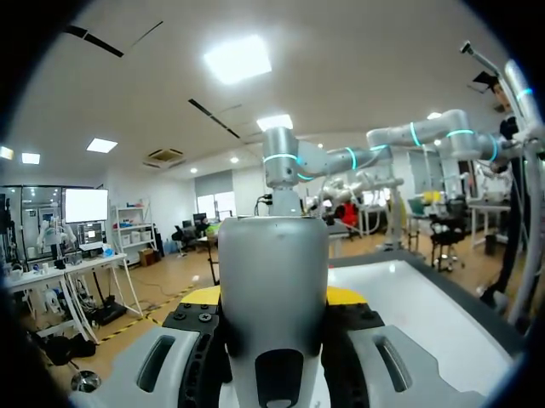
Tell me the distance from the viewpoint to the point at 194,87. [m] The point at 194,87 sits about 1.67 metres away.
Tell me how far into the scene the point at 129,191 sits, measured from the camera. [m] The point at 129,191 sits about 3.54 metres away.
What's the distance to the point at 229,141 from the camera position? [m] Roughly 3.70 metres from the viewpoint.
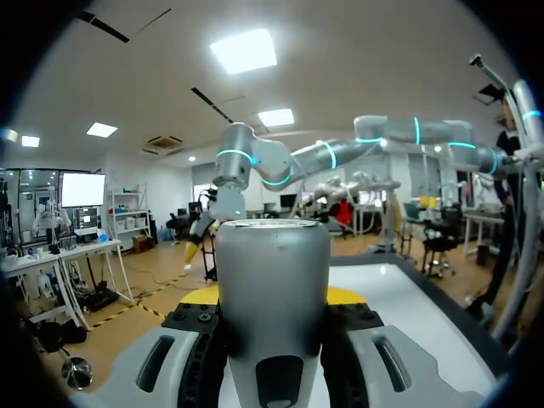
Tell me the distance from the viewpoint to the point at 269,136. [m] The point at 269,136 sits about 3.93 metres away.
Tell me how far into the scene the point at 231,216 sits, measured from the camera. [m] The point at 231,216 sits about 0.40 metres away.
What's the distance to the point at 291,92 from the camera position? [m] Roughly 2.26 metres from the viewpoint.
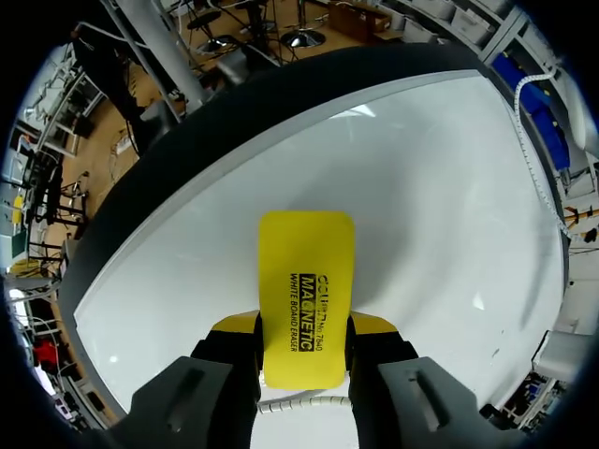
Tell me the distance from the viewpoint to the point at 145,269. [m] The point at 145,269 sits about 0.13 metres away.
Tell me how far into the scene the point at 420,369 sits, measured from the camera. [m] The point at 420,369 sits about 0.04 metres away.
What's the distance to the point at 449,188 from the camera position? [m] Roughly 0.14 metres from the viewpoint.
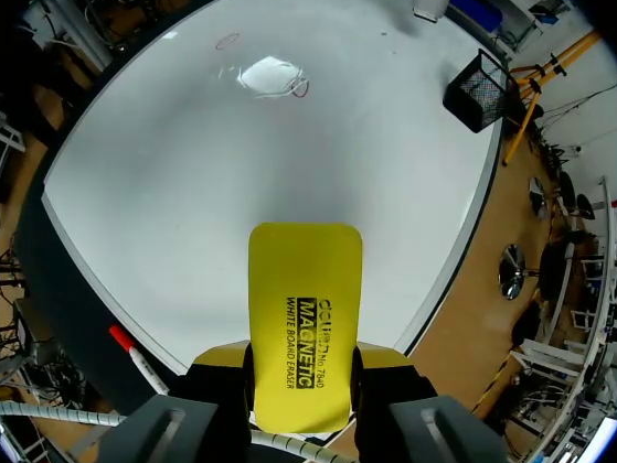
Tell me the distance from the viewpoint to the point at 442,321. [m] The point at 442,321 sits about 0.24 metres away.
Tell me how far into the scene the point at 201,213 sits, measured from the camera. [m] The point at 201,213 sits about 0.22 metres away.
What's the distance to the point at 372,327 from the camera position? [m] Roughly 0.22 metres from the viewpoint.
